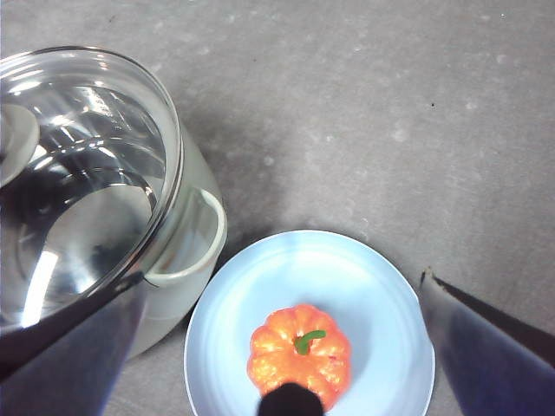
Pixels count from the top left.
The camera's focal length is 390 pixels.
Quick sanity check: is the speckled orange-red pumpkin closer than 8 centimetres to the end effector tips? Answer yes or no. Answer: no
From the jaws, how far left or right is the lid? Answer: left 18.8 centimetres
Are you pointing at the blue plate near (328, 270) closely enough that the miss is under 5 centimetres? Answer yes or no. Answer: no
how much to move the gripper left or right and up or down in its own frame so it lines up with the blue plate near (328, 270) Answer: right 4.1 centimetres / down 11.4 centimetres
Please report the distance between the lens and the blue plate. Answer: 36.1 centimetres
